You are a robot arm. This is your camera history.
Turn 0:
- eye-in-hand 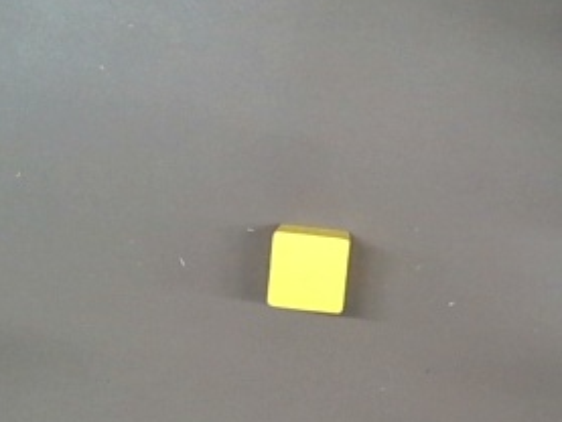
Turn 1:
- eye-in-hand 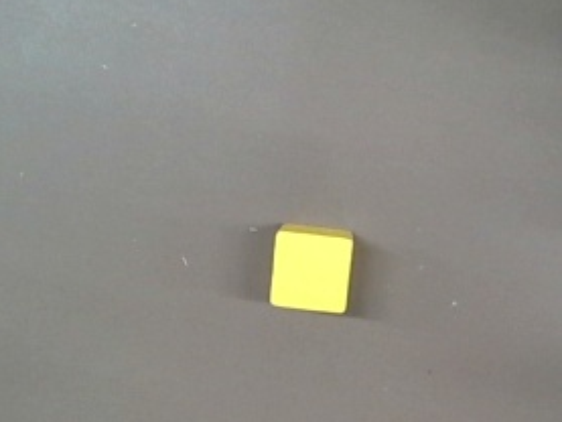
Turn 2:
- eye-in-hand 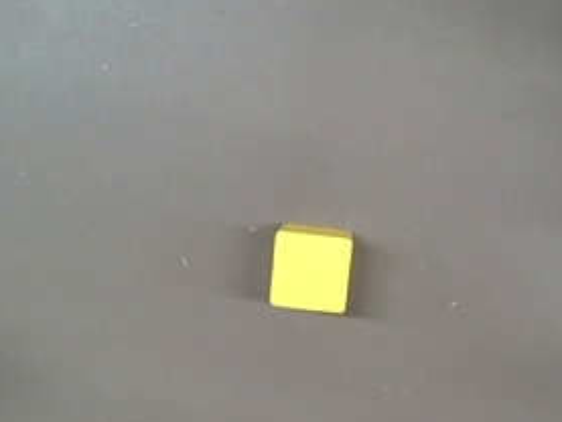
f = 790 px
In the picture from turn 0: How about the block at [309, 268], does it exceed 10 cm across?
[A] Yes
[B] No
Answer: [B] No
